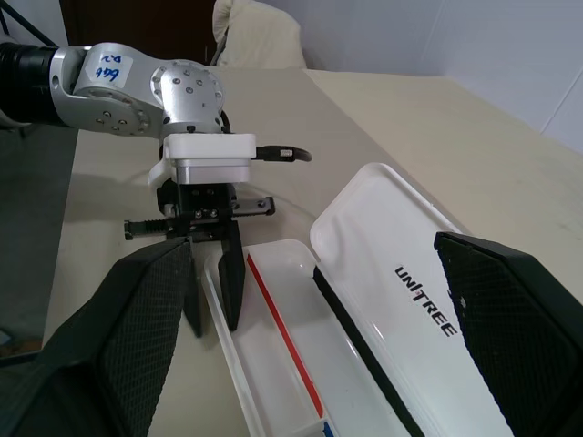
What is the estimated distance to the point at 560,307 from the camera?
0.204 ft

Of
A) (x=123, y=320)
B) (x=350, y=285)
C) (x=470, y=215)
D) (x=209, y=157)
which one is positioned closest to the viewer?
(x=123, y=320)

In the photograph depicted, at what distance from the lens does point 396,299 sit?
24.0cm

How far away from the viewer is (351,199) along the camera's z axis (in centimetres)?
28.5

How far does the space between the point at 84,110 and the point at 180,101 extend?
0.071m

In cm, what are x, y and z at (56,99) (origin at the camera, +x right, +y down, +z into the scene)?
(-16.6, -8.5, 25.6)

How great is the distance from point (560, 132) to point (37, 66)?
0.730m

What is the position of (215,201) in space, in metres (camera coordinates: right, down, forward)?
(-0.049, -0.011, 0.248)

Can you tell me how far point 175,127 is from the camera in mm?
261

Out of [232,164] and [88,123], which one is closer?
[232,164]

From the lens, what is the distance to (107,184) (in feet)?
1.173

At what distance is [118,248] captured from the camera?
0.297 meters

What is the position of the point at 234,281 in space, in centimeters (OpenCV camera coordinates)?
(-3.7, 4.6, 25.4)

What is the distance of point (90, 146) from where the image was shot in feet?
1.330

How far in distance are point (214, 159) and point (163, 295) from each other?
143mm

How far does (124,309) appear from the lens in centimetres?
6.2

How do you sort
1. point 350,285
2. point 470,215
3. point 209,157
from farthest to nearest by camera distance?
point 470,215 → point 350,285 → point 209,157

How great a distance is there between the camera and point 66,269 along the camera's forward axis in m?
0.275

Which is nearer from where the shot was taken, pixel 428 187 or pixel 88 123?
pixel 88 123

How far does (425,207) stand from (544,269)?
171mm

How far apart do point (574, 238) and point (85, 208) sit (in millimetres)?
519

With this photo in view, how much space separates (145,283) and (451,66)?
866 mm
